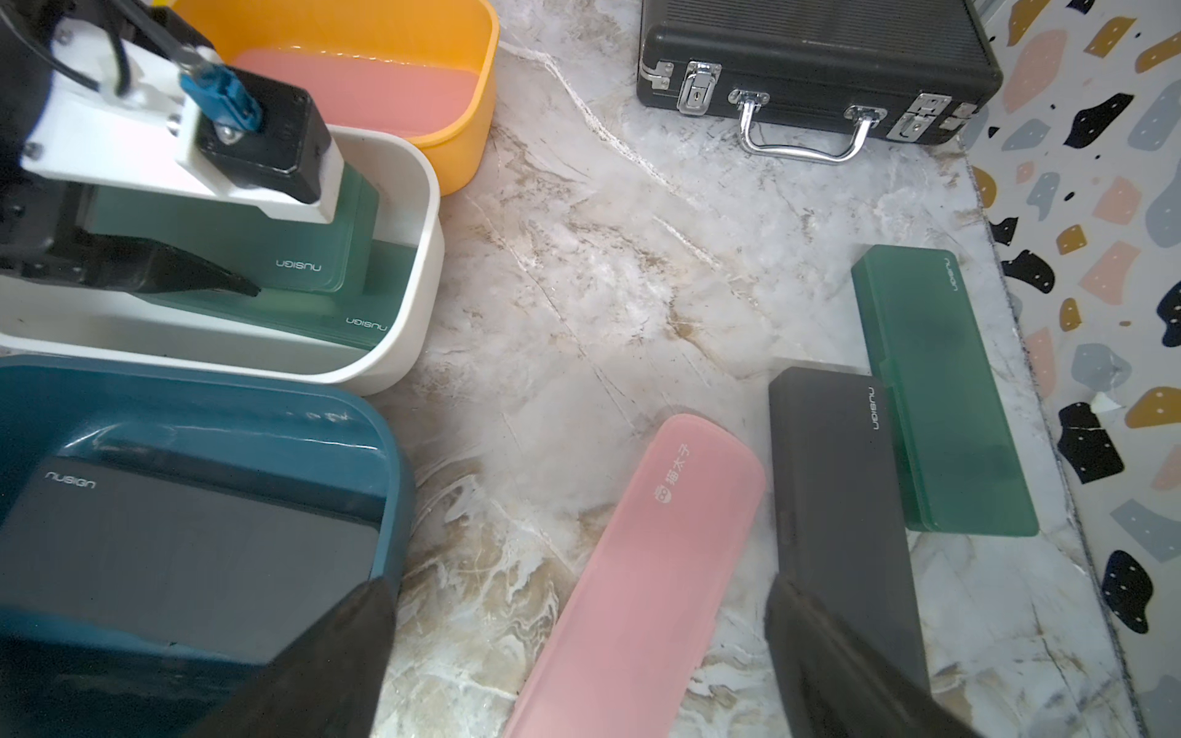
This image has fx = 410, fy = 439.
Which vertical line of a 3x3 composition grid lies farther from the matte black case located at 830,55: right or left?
left
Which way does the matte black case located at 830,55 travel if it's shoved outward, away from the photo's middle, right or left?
right
